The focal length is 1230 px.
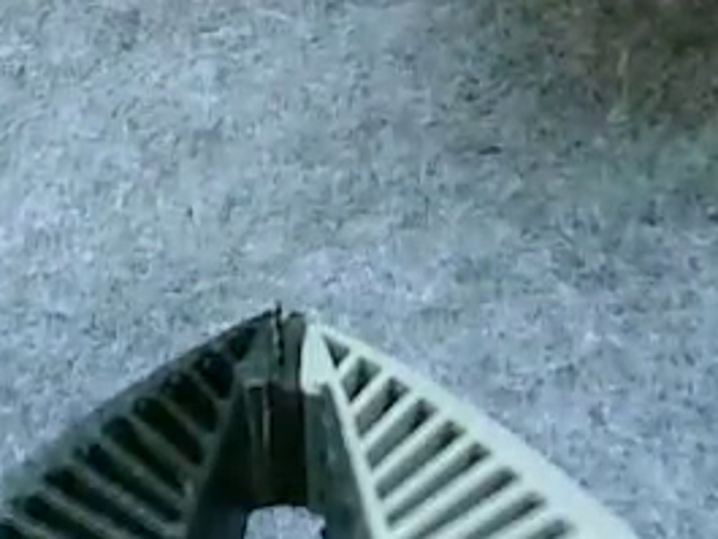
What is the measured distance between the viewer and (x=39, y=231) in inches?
6.90

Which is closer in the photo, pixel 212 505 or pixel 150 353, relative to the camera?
pixel 212 505

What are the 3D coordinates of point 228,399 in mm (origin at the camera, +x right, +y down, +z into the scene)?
(-12, 12, 114)

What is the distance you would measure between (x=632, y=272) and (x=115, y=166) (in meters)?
0.07

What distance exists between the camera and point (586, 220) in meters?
0.16

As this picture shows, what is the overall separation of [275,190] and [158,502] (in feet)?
0.24

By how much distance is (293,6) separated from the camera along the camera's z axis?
0.18 m

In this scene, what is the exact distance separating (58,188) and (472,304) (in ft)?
0.20

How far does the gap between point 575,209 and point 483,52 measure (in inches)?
1.04

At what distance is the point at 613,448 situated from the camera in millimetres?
153

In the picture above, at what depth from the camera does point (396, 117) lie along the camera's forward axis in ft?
0.56

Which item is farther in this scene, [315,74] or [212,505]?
[315,74]

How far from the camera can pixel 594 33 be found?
0.562 ft

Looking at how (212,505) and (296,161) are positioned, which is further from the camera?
(296,161)

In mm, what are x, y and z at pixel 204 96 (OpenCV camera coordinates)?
(-22, -25, 175)

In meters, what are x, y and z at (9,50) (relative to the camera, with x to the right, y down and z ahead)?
(-0.053, -0.033, 0.184)

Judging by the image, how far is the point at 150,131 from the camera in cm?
17.5

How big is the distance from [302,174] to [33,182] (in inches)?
1.58

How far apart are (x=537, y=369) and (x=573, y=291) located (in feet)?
0.04

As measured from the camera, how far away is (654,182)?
163 mm

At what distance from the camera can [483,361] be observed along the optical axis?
158 millimetres
